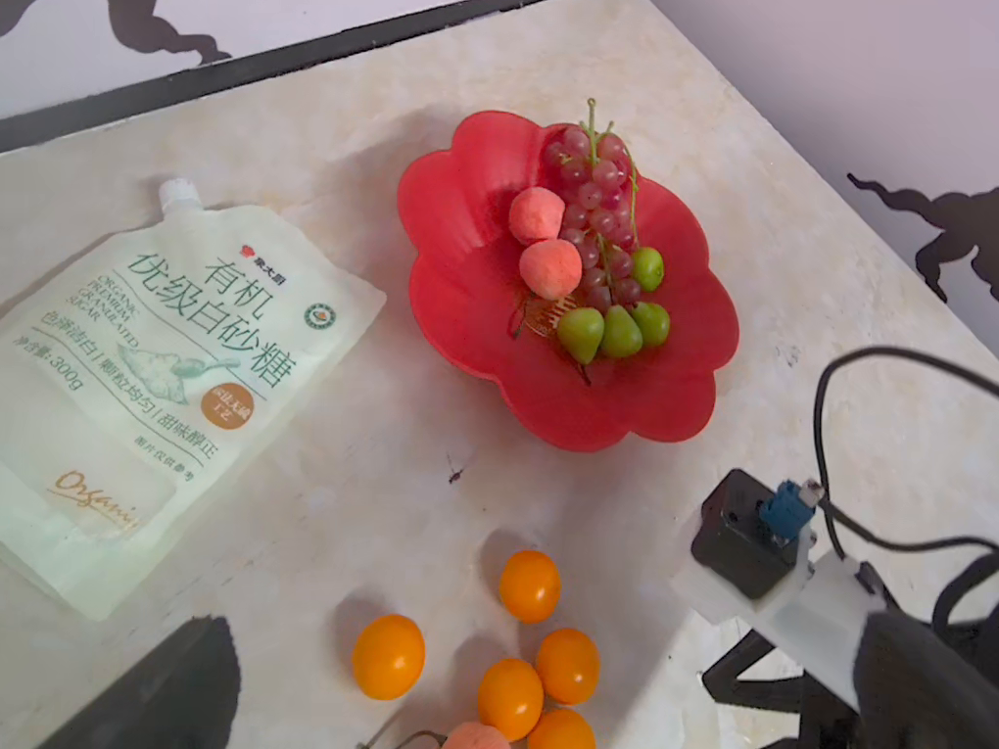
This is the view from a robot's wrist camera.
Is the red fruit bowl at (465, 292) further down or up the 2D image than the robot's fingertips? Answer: up
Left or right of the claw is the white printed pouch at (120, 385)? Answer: left
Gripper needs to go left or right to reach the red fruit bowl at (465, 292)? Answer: left
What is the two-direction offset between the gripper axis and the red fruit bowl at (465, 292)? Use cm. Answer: 4.6 cm left, 11.9 cm down
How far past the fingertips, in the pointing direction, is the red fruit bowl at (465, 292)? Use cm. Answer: ~33.7 cm
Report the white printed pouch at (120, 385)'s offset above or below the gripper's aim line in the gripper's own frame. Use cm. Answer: 9.8 cm down
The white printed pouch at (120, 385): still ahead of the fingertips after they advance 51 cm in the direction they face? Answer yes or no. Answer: no
